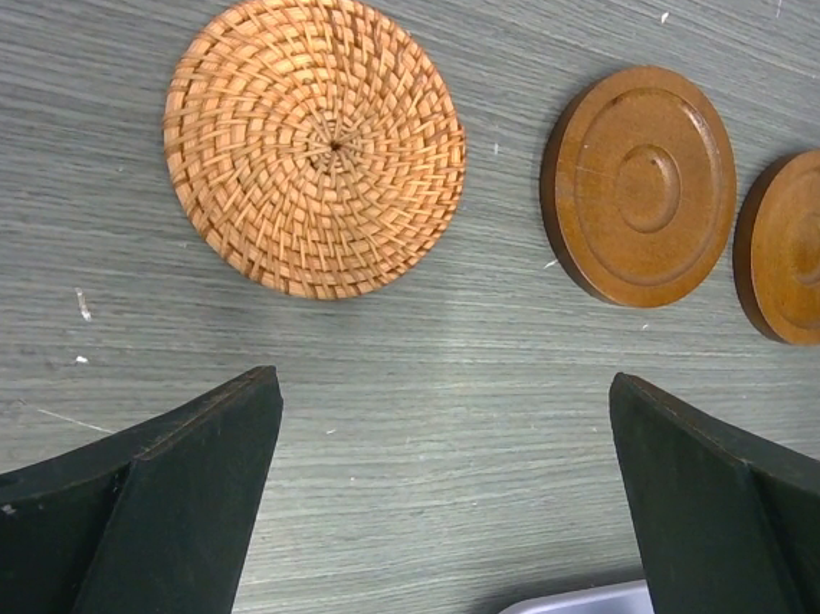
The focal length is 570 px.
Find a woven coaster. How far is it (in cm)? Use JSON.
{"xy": [317, 144], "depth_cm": 19.7}
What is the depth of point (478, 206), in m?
0.232
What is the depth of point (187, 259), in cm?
18.9
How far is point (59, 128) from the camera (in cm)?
17.0
